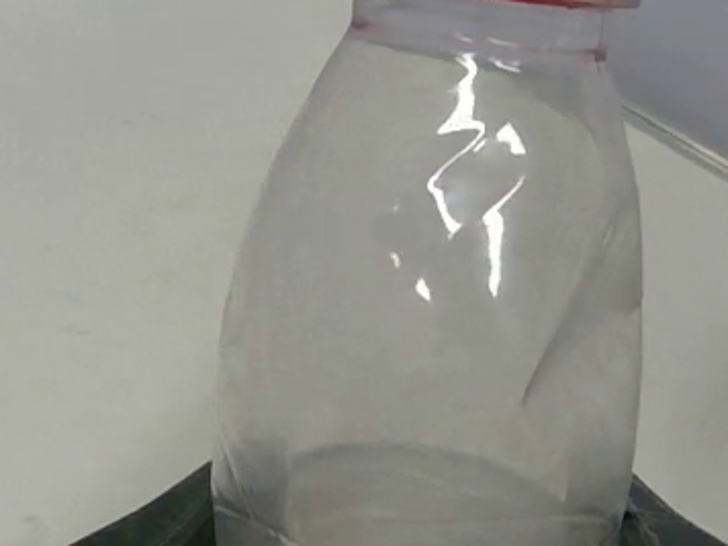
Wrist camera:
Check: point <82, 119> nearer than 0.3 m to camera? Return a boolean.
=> false
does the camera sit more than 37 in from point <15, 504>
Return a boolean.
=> false
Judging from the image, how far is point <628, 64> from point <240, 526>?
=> Around 706 mm.
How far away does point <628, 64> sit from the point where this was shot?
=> That's 737 mm.
